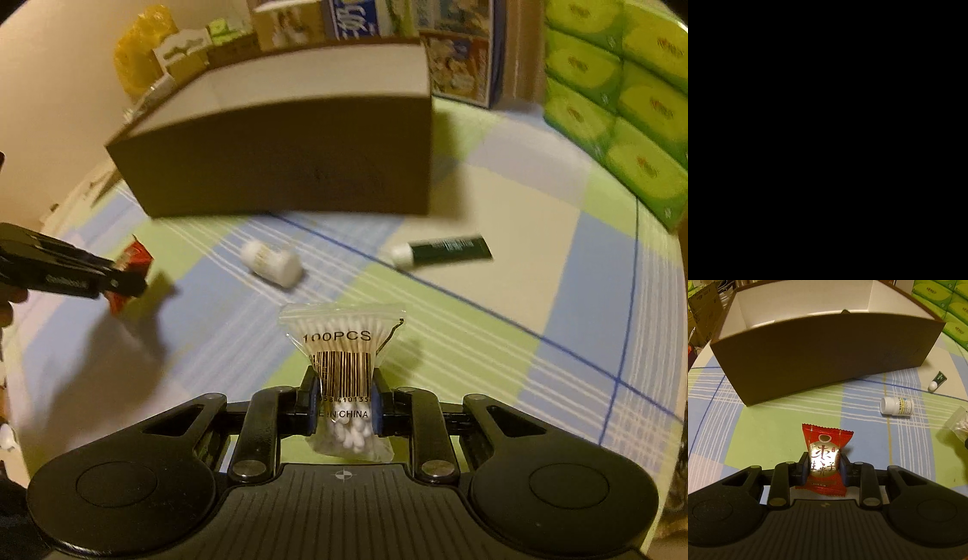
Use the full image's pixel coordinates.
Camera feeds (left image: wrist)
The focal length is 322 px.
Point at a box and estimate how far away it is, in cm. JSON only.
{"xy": [279, 172], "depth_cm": 26.3}
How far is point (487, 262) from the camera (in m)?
0.240
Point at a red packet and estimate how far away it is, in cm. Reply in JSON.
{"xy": [133, 258], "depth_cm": 23.0}
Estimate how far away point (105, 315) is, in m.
0.264
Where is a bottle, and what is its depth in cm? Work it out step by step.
Position in the image: (271, 260)
Edge pixels: (265, 280), (276, 248)
Apparent size = √((276 − 265)² + (280 − 248)²) = 34 px
Actual size ≈ 2.7 cm
Depth = focal length × actual size / apparent size = 322 × 2.7 / 34 = 25.6 cm
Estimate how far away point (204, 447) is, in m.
0.067
